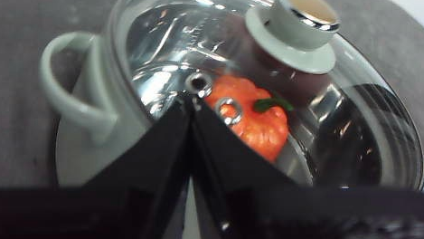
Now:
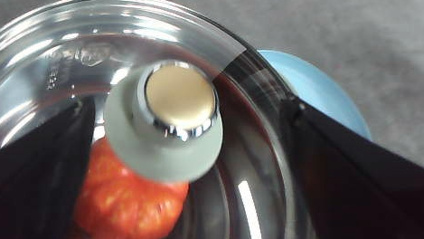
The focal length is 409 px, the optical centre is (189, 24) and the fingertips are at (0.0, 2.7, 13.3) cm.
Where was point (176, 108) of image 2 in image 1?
[306, 10]
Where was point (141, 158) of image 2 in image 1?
[273, 43]
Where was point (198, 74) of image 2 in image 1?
[322, 4]
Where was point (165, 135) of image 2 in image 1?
[300, 19]
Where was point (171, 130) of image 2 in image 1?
[303, 18]
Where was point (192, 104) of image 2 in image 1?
[318, 12]
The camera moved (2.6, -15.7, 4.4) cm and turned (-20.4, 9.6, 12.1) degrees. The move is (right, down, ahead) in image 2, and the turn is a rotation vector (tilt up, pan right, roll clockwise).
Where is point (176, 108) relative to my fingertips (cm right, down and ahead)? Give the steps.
Same point in image 1: (306, 10)
Lens distortion: small
With the camera's turn undone = (306, 10) rotated by (20.4, -9.6, -12.1) degrees = (220, -160)
Disparity in y = -160 − 108 = -268 px
Pixels from centre = -160 − 24 = -184 px
Depth = (focal length × move down − pixels from centre × move ahead) / disparity = (409 × (-15.7) − (-184) × 4.4) / (-268) = (-6421.3 − (-809.6)) / (-268) = -5611.7 / (-268) = 20.9 cm
Right of the camera = (x − centre x) × depth / focal length = (176 − 189) × 20.9 / 409 = -0.7 cm
Down from the camera = (y − centre y) × depth / focal length = (108 − 24) × 20.9 / 409 = 4.3 cm
From the fingertips = (right, down, depth) − fingertips = (-0.7, 4.3, 20.9) − (0.0, 2.7, 13.3) = (-0.7, 1.6, 7.6) cm
Between the fingers? no
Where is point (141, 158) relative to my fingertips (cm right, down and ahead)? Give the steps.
Same point in image 1: (273, 43)
Lens distortion: small
With the camera's turn undone = (273, 43) rotated by (20.4, -9.6, -12.1) degrees = (192, -117)
Disparity in y = -117 − 158 = -275 px
Pixels from centre = -117 − 24 = -141 px
Depth = (focal length × move down − pixels from centre × move ahead) / disparity = (409 × (-15.7) − (-141) × 4.4) / (-275) = (-6421.3 − (-620.4)) / (-275) = -5800.9 / (-275) = 21.1 cm
Right of the camera = (x − centre x) × depth / focal length = (141 − 189) × 21.1 / 409 = -2.5 cm
Down from the camera = (y − centre y) × depth / focal length = (158 − 24) × 21.1 / 409 = 6.9 cm
From the fingertips = (right, down, depth) − fingertips = (-2.5, 6.9, 21.1) − (0.0, 2.7, 13.3) = (-2.5, 4.2, 7.8) cm
Between the fingers? no
